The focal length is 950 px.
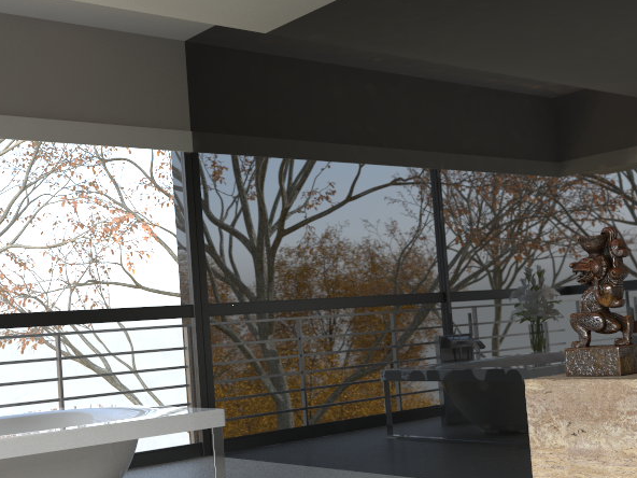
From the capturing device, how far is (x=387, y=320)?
5384mm

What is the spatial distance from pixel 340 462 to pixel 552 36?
272 centimetres

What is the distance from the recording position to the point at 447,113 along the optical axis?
5059 millimetres

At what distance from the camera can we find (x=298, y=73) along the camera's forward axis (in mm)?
5985

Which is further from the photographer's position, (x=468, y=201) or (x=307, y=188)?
(x=307, y=188)

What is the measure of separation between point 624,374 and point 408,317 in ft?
9.47

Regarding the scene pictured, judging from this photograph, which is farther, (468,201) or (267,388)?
(267,388)

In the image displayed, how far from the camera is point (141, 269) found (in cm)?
860

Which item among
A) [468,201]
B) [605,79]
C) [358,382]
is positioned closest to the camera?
[605,79]

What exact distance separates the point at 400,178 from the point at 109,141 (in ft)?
7.27

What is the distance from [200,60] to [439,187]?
2.47 metres

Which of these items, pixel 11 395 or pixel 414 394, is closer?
pixel 414 394

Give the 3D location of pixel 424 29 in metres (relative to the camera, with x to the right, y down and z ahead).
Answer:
(0.57, -1.12, 5.18)

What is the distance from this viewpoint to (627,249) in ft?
8.01

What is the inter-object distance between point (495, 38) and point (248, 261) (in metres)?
2.36

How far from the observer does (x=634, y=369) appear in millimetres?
2424

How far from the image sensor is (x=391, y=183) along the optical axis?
537cm

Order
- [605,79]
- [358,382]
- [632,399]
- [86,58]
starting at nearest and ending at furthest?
[632,399], [605,79], [358,382], [86,58]

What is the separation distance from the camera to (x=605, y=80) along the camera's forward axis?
4.35m

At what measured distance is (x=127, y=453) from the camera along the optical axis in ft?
14.8

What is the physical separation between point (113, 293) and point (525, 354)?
4.56 m

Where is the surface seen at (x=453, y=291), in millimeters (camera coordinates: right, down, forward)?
(705, 274, 5017)

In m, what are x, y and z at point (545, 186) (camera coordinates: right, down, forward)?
(1.07, -0.25, 4.59)
